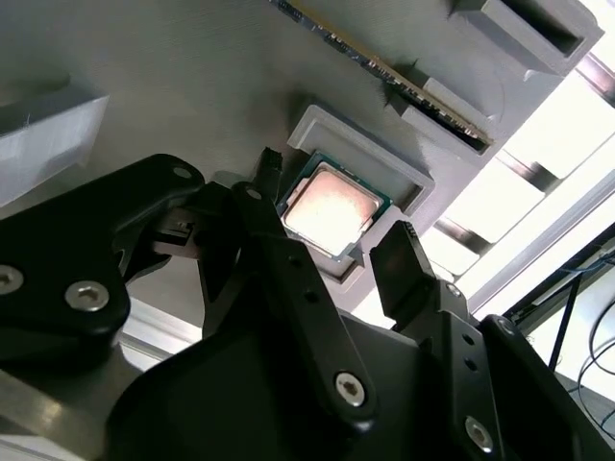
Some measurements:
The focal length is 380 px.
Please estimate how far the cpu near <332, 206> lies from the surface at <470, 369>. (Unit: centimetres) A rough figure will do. Roughly 8 cm.
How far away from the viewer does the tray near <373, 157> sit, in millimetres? Roughly 143 mm.
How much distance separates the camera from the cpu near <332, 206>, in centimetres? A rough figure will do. Roughly 15 cm.
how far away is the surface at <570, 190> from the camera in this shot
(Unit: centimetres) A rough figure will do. Roughly 17 cm.
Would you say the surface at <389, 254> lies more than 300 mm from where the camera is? Nope.
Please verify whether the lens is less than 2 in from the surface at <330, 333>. Nope.
